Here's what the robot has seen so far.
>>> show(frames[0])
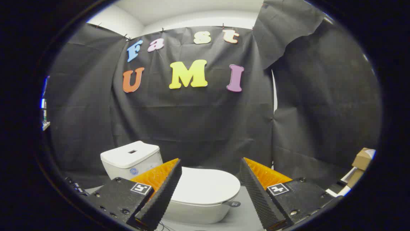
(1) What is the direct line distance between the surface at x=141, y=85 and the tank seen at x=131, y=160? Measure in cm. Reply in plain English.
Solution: It comes to 104.5 cm.
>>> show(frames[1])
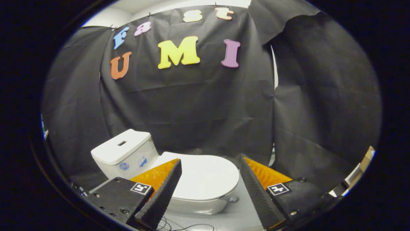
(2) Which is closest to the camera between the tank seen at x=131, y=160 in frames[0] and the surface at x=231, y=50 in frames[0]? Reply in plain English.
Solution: The tank seen at x=131, y=160 in frames[0] is closer.
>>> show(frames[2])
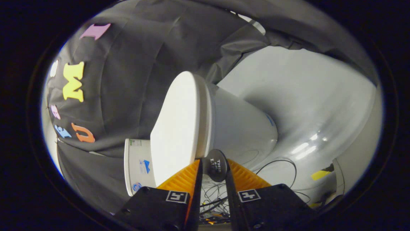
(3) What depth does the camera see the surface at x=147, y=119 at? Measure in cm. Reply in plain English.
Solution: Somewhere near 106.6 cm.
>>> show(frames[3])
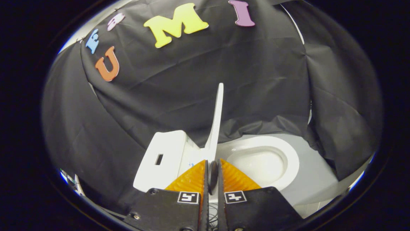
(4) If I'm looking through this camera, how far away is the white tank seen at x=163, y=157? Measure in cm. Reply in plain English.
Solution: Roughly 43.1 cm from the viewpoint.
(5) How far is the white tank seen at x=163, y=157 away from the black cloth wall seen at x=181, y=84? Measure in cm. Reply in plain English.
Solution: I get 64.7 cm.
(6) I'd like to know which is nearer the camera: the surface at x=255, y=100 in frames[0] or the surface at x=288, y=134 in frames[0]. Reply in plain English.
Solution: The surface at x=288, y=134 in frames[0] sits closer.
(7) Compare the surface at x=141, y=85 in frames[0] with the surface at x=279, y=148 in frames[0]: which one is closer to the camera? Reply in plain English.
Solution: Pretty sure it's the surface at x=279, y=148 in frames[0].
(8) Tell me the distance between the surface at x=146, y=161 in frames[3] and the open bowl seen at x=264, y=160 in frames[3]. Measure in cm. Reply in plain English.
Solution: Approximately 56.4 cm.
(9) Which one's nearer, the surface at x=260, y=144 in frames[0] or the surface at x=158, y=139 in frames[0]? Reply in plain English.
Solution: the surface at x=260, y=144 in frames[0]
